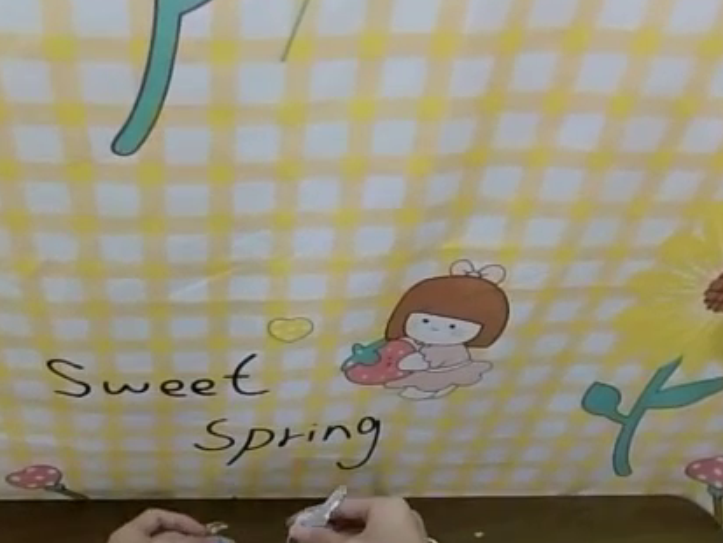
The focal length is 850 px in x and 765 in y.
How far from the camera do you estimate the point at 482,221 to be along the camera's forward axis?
0.575 m

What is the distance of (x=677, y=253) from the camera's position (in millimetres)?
617

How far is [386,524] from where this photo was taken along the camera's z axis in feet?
1.931

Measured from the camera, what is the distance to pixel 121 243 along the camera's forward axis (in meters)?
0.513

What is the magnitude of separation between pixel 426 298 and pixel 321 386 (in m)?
0.116

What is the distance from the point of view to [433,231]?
0.569 meters

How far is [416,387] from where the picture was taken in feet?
2.261

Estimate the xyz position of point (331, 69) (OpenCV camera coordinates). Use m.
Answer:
(-0.017, -0.118, 0.464)

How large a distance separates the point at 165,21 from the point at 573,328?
0.396 meters

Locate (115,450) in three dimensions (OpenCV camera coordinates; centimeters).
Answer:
(-20.8, 16.7, 69.7)

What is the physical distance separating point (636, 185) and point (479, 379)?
21.2 cm

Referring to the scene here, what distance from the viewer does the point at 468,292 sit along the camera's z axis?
24.36 inches

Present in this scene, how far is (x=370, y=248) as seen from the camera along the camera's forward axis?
562 millimetres

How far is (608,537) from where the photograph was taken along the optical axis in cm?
82.9

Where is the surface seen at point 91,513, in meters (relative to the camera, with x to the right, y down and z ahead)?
(-0.265, 0.263, 0.803)
